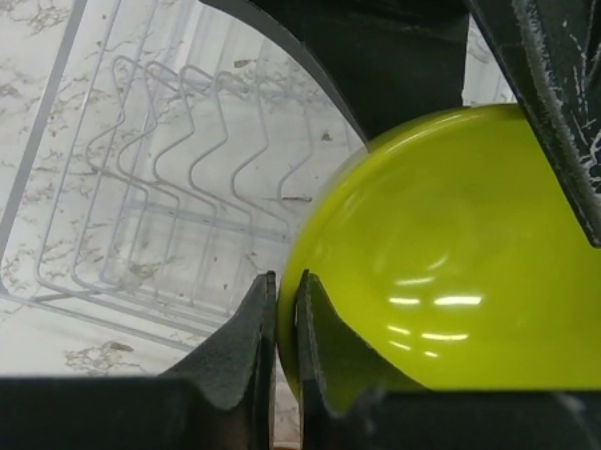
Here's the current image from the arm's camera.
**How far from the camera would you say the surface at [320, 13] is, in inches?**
It's 6.9 inches away.

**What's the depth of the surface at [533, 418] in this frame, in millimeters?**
Estimated at 33 millimeters.

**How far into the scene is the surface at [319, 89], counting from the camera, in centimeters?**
41.4 centimeters or so.

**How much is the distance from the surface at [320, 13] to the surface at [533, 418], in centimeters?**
About 16.4 centimeters apart.

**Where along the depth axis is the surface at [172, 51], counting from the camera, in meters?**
Estimated at 0.453 meters.

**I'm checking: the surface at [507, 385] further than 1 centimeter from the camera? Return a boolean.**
true

